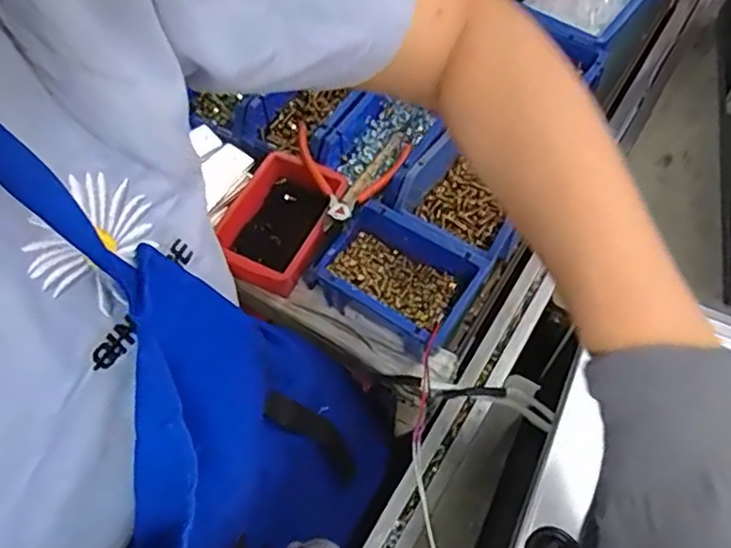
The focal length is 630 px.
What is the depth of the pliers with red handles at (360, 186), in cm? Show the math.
Endpoints: (297, 146), (411, 146)
Real span ≈ 12.4 cm
Span in the image = 411 − 297 = 114 px
Distance from the camera = focal length × real span ÷ span in the image = 630 × 12.4 ÷ 114 = 68.5 cm
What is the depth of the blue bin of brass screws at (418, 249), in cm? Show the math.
Endpoints: (337, 236), (463, 315)
Real span ≈ 14.6 cm
Span in the image = √((463 − 337)² + (315 − 236)²) = 149 px
Distance from the camera = focal length × real span ÷ span in the image = 630 × 14.6 ÷ 149 = 61.7 cm
